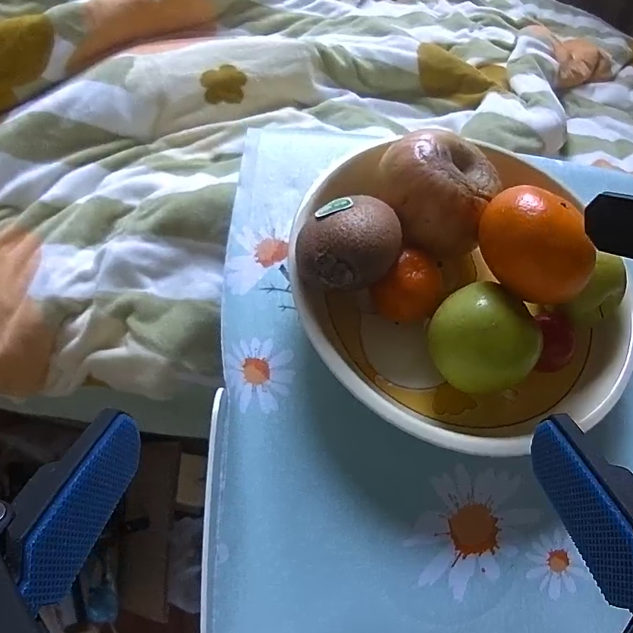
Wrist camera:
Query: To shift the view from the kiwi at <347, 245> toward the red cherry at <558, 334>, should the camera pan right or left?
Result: right
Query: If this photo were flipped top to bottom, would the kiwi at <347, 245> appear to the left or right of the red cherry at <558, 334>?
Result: left
